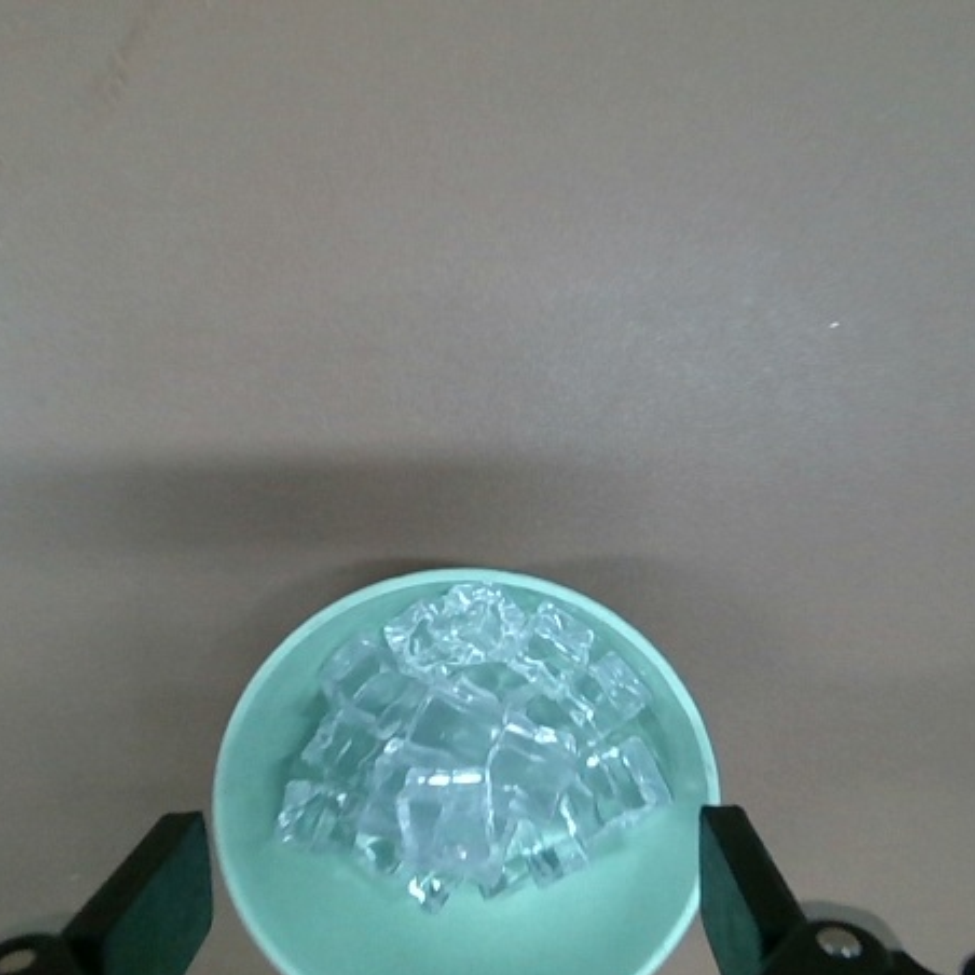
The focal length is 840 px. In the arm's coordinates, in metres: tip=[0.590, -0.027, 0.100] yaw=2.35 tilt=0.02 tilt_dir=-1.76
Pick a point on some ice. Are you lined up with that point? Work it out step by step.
Ice: pixel (473, 745)
Where the gripper would land: (471, 707)
Offset right in the image: about 0.001 m
Offset up in the image: about -0.012 m
Image right, in the arm's axes = (cos(yaw), sin(yaw)) = (cos(2.35), sin(2.35)) = (-0.703, 0.711)
Image up, in the arm's axes = (-sin(yaw), cos(yaw)) = (-0.711, -0.703)
Move = offset right * image right + offset up * image up = 0.001 * (-0.703, 0.711) + (-0.012) * (-0.711, -0.703) = (0.008, 0.009) m
Target = tip + move = (0.590, -0.027) + (0.008, 0.009) = (0.598, -0.018) m
Distance to move = sqrt(0.008^2 + 0.009^2) = 0.012 m
Lined up (within 0.02 m)? 0.012 < 0.02, so yes
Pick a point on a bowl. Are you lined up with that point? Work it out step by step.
Bowl: pixel (462, 958)
Where the gripper would land: (471, 707)
Offset right in the image: about -0.004 m
Offset up in the image: about -0.075 m
Image right, in the arm's axes = (cos(yaw), sin(yaw)) = (cos(2.35), sin(2.35)) = (-0.703, 0.711)
Image up, in the arm's axes = (-sin(yaw), cos(yaw)) = (-0.711, -0.703)
Move = offset right * image right + offset up * image up = -0.004 * (-0.703, 0.711) + (-0.075) * (-0.711, -0.703) = (0.056, 0.050) m
Target = tip + move = (0.590, -0.027) + (0.056, 0.050) = (0.646, 0.023) m
Distance to move = sqrt(0.056^2 + 0.050^2) = 0.075 m
Lined up (within 0.02 m)? 0.075 >= 0.02, so no
